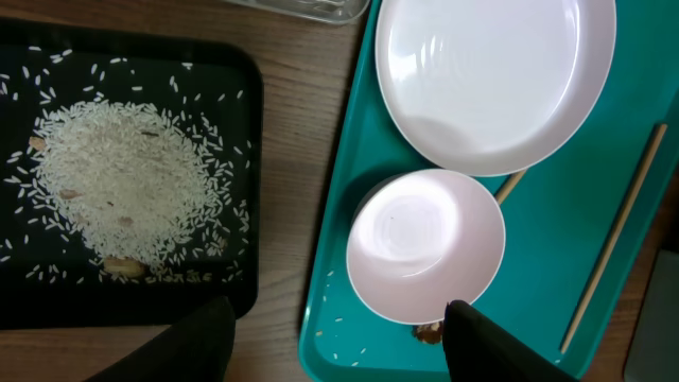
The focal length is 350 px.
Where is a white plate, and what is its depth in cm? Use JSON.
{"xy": [493, 65], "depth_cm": 26.5}
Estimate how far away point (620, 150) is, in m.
0.308
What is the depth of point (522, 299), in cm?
33.2
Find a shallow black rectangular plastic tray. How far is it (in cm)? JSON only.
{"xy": [62, 304], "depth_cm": 24.8}
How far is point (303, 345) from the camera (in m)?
0.290
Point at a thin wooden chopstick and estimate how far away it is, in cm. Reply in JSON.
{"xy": [661, 128], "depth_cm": 30.5}
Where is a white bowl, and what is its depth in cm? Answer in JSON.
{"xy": [425, 247], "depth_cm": 29.5}
